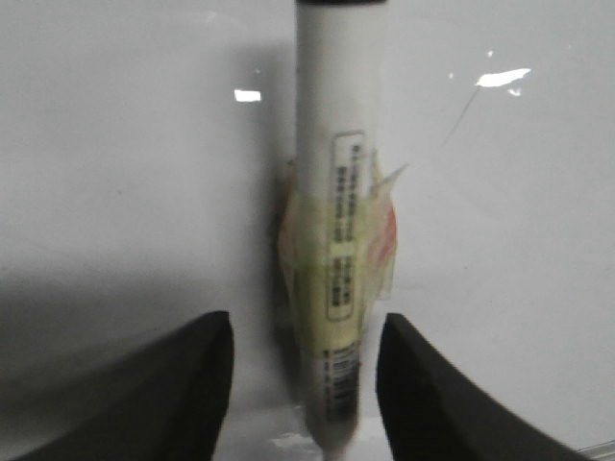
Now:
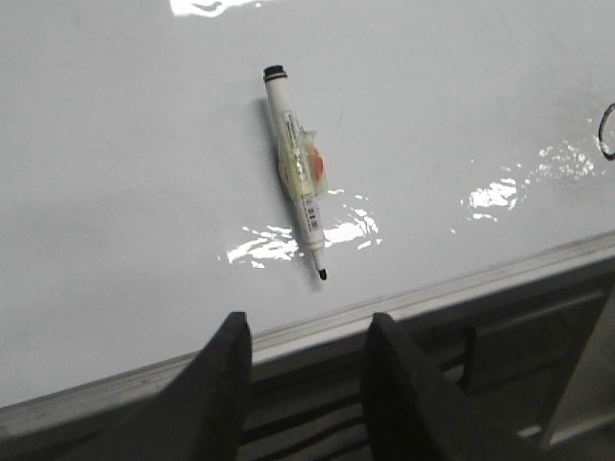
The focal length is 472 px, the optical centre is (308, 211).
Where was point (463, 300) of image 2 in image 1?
out of view
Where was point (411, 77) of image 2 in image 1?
out of view
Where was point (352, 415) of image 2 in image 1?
out of view
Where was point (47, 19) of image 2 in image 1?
out of view
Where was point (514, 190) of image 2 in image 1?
out of view
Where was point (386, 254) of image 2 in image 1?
hidden
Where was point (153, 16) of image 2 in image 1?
out of view
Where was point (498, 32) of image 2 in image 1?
out of view
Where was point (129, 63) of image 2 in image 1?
out of view
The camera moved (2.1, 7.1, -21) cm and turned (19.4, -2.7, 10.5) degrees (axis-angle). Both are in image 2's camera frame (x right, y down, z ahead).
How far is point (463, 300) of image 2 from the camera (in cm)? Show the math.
Match in image 1: out of view, so can't triangulate
Depth ≈ 34.0 cm
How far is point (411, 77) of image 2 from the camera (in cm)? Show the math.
Match in image 1: out of view, so can't triangulate
Depth ≈ 34.4 cm
